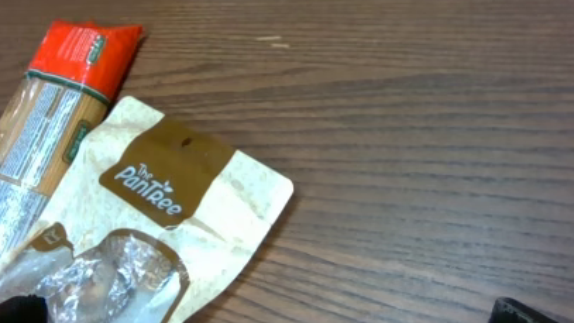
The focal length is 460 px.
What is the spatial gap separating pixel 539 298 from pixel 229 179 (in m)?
0.174

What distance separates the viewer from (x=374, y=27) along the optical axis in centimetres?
31.5

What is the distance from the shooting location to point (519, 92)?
272 mm

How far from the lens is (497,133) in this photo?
26.7cm

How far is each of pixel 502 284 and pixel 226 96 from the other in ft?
0.683

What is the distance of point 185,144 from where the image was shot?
0.295 metres

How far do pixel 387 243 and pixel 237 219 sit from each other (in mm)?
86

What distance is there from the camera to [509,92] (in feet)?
0.899

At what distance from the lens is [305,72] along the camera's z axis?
31.7 cm

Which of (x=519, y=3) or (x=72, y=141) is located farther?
(x=72, y=141)

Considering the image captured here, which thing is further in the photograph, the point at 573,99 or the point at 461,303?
the point at 573,99

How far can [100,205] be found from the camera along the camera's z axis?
28.8 cm

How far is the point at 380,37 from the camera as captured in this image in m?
0.311

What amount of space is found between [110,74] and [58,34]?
5.5cm

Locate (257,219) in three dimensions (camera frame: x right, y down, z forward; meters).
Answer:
(-0.018, 0.033, 0.266)

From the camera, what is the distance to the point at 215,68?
340mm

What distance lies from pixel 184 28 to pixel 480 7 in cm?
21.7

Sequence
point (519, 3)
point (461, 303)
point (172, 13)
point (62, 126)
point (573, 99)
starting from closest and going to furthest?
point (461, 303) < point (573, 99) < point (519, 3) < point (62, 126) < point (172, 13)

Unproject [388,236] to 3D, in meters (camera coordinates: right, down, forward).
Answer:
(0.057, 0.042, 0.262)

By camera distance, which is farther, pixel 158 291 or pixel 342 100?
pixel 342 100

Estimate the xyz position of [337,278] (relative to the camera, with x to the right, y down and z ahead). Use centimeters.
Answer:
(2.8, 6.6, 26.1)

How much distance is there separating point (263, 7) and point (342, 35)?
7.1cm

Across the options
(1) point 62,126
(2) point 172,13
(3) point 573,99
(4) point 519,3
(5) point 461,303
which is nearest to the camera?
(5) point 461,303
